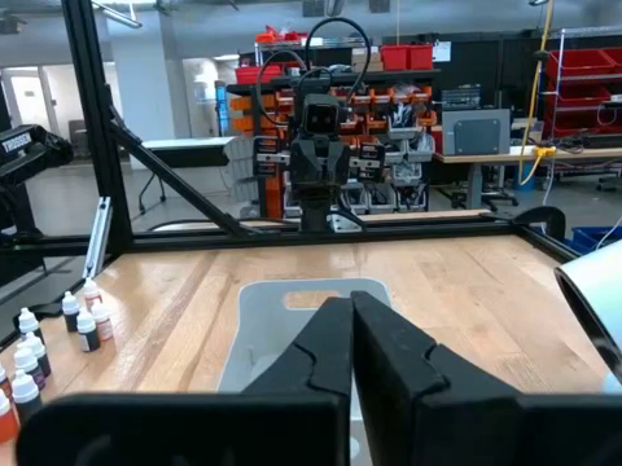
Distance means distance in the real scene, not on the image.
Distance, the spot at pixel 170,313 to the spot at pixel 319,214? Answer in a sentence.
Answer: A straight line from the spot at pixel 170,313 to the spot at pixel 319,214 would be 12.7 in long.
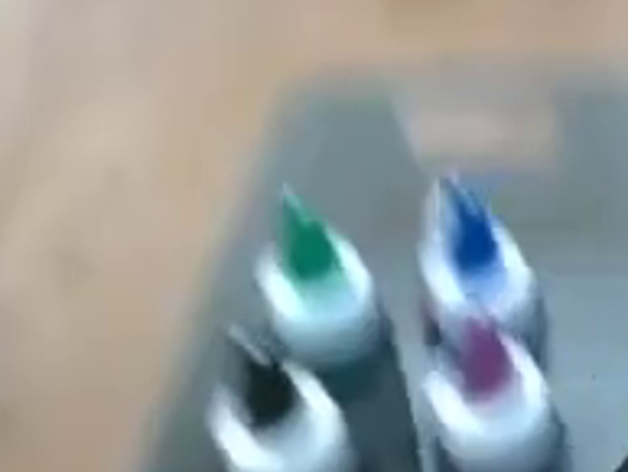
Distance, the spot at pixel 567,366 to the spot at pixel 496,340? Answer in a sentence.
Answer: A straight line from the spot at pixel 567,366 to the spot at pixel 496,340 would be 5.9 in long.
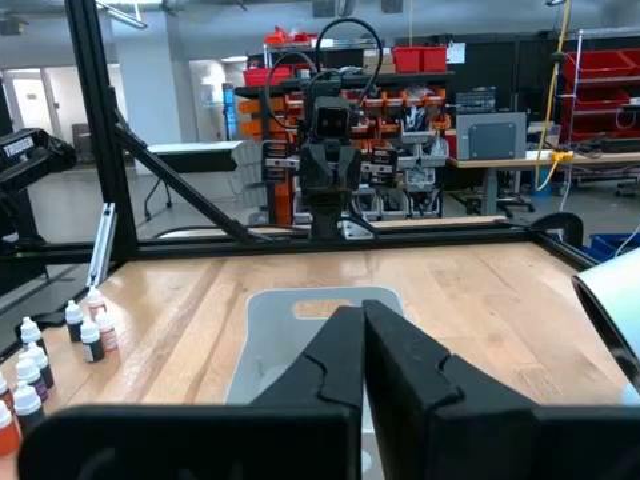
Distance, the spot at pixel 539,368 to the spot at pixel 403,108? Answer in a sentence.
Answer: A straight line from the spot at pixel 539,368 to the spot at pixel 403,108 would be 78.9 in long.
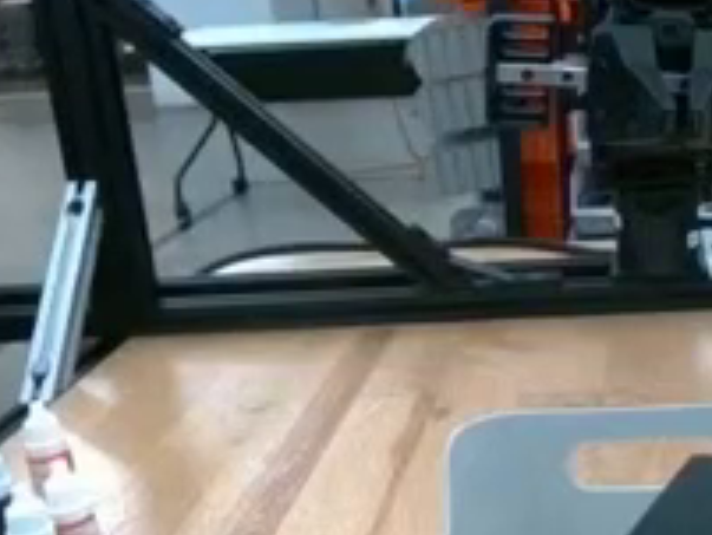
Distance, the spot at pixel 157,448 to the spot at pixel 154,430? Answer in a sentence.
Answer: A straight line from the spot at pixel 157,448 to the spot at pixel 154,430 would be 1.0 in long.
